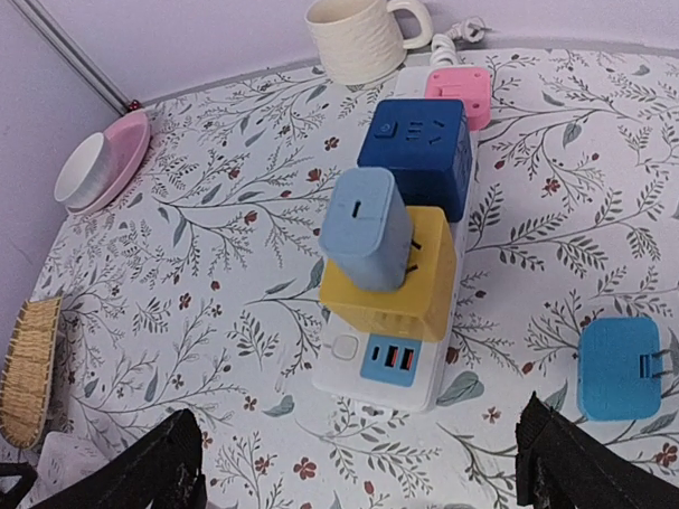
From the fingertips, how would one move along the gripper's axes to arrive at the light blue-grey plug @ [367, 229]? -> right: 0.4 cm, up: 2.6 cm and forward: 7.4 cm
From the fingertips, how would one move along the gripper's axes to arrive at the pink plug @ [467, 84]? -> right: 9.1 cm, up: 7.9 cm and forward: 25.0 cm
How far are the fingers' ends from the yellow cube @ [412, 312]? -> 8.5 cm
